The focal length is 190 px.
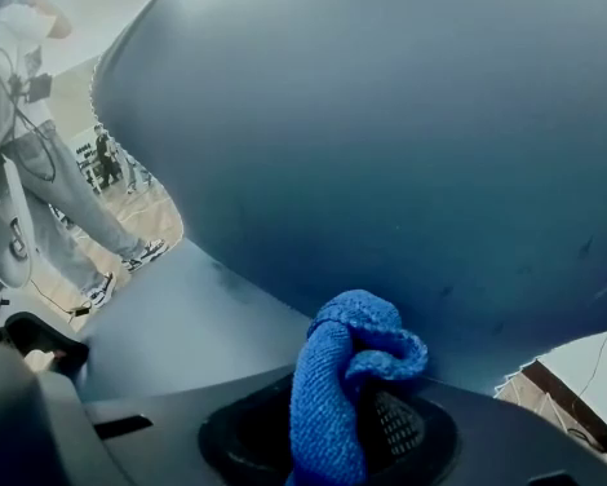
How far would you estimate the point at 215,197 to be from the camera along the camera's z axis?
0.494 feet

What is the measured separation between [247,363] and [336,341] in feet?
0.28

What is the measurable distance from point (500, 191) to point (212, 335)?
19.5 centimetres

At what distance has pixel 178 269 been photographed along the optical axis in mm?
219

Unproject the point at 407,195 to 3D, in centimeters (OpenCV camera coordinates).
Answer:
(3.5, -1.7, 6.1)

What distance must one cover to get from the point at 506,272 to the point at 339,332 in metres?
0.07

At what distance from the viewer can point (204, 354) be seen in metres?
0.14

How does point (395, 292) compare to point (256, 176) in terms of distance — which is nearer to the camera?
point (395, 292)

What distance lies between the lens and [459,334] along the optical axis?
0.221ft

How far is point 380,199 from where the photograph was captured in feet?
0.22

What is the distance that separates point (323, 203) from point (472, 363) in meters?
0.12

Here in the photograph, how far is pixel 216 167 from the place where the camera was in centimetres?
12.9

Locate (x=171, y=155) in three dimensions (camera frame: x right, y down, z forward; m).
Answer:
(-0.126, -0.084, 0.166)

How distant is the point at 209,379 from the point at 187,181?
0.17 metres

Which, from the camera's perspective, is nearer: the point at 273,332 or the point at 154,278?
the point at 273,332

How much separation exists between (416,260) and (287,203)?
0.223ft

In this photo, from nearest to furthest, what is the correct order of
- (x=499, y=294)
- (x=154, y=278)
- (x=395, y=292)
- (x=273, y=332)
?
(x=499, y=294) < (x=395, y=292) < (x=273, y=332) < (x=154, y=278)

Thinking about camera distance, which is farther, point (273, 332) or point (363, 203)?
point (273, 332)

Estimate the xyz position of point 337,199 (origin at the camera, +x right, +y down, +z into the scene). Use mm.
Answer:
(14, -18, 81)

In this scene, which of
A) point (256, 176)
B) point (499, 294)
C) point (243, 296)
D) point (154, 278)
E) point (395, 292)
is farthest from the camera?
point (154, 278)

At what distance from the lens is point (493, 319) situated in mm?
53

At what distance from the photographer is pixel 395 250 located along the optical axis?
0.241 ft

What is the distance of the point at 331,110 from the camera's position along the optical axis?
0.06 metres
